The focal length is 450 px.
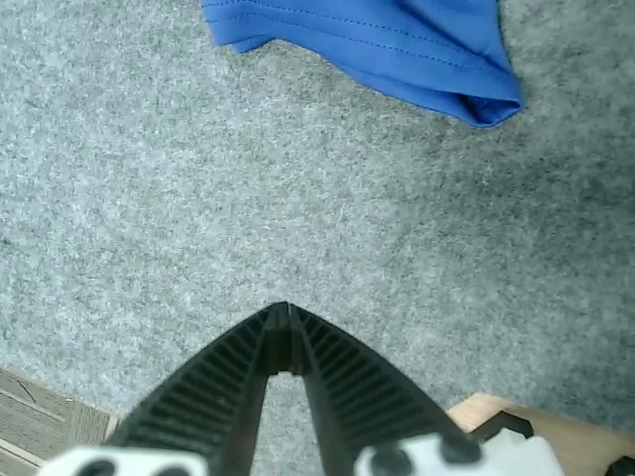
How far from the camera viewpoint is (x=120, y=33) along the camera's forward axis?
9.03 inches

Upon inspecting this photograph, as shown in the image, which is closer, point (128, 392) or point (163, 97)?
point (163, 97)

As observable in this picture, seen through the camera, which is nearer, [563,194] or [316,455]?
[563,194]

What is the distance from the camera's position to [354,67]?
186mm

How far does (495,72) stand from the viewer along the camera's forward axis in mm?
176

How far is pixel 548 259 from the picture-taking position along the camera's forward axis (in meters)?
0.20

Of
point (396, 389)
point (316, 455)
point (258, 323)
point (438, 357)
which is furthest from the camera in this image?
point (316, 455)

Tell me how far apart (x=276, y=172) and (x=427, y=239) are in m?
0.08

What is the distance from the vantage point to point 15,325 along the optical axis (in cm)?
26.8

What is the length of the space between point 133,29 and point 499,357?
23.9 cm

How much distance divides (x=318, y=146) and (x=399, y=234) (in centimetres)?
5.6

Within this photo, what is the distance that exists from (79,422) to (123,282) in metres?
1.05

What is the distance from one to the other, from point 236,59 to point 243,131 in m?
0.03

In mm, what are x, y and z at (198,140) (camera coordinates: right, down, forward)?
(-59, -50, 227)

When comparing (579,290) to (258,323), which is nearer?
(258,323)

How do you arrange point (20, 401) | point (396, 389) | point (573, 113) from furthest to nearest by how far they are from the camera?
point (20, 401) > point (573, 113) > point (396, 389)

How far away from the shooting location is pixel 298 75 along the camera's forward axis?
211 millimetres

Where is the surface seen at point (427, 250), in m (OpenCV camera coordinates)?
(0.052, 0.005, 0.207)

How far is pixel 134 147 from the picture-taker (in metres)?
0.24

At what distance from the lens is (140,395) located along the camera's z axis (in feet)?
0.84

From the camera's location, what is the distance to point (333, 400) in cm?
9.3

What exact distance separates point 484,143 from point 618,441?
147 millimetres

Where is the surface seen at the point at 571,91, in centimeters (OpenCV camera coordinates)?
(10.6, -6.1, 18.6)
